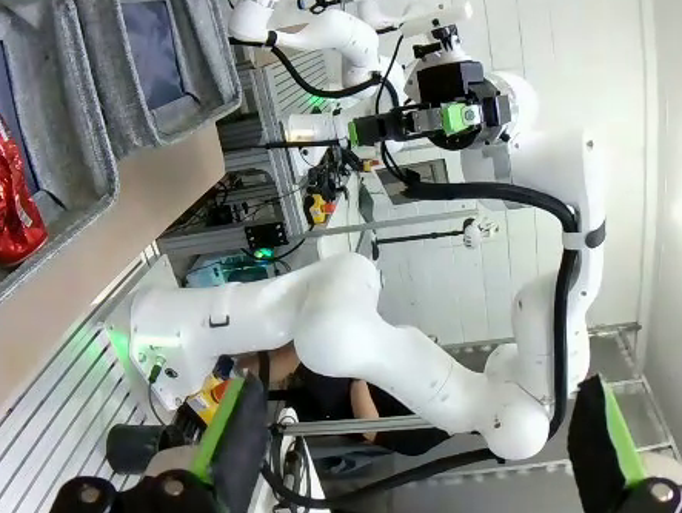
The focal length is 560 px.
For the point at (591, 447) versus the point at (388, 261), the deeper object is the point at (388, 261).
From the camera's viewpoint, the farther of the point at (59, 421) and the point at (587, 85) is the point at (587, 85).
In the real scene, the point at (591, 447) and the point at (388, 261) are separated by 3911 mm, point to point.
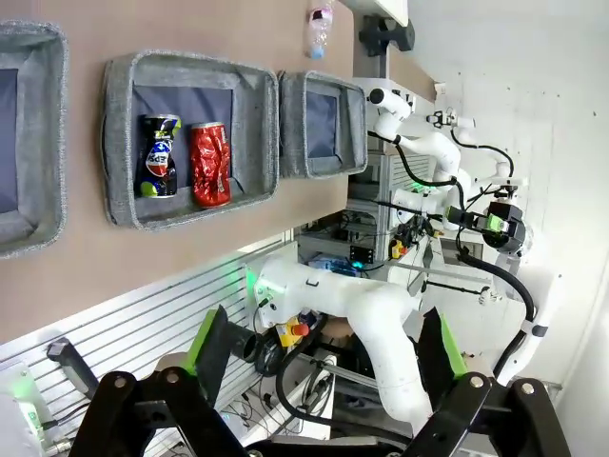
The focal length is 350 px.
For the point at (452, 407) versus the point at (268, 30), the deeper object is the point at (268, 30).
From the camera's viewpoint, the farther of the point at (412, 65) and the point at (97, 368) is the point at (412, 65).
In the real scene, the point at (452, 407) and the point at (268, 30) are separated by 698 mm, point to point.
